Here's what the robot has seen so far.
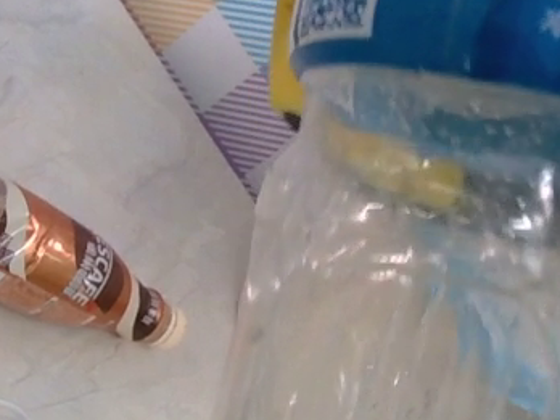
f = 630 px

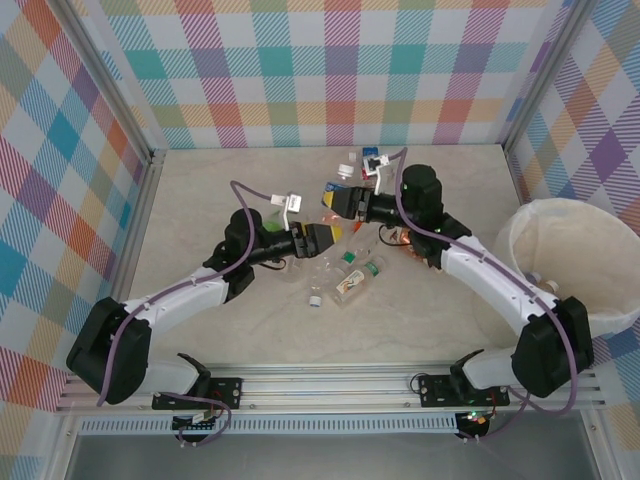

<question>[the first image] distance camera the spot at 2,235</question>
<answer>32.3cm.</answer>
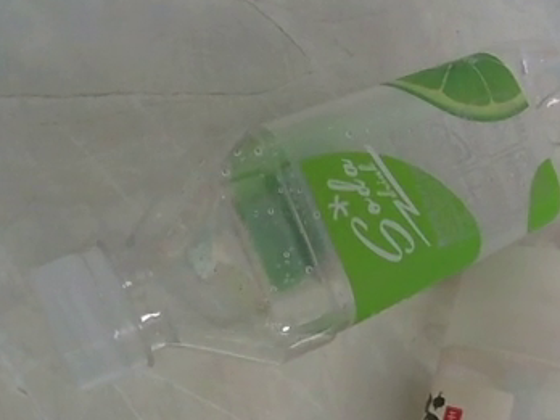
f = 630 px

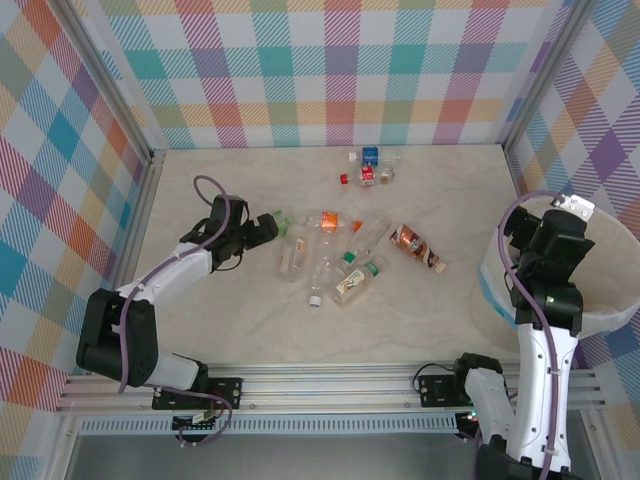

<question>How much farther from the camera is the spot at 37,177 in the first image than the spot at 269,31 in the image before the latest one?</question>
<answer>23.6cm.</answer>
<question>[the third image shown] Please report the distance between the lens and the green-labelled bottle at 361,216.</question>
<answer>15.1cm.</answer>
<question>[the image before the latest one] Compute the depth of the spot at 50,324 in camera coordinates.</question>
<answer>17.9cm.</answer>
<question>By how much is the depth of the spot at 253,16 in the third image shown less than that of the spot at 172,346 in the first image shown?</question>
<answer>24.8cm.</answer>
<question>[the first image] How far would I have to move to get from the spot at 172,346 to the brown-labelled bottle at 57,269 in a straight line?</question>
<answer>14.3cm.</answer>
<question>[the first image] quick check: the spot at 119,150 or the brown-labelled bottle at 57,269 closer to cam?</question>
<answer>The brown-labelled bottle at 57,269.</answer>
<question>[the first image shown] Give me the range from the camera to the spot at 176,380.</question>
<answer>44.7cm.</answer>
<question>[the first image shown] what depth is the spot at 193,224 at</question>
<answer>57.7cm.</answer>
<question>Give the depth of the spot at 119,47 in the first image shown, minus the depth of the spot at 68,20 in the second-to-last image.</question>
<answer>45.7cm.</answer>
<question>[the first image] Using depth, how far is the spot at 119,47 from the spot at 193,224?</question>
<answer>21.0cm.</answer>
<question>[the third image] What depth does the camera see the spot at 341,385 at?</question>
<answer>20.3cm.</answer>
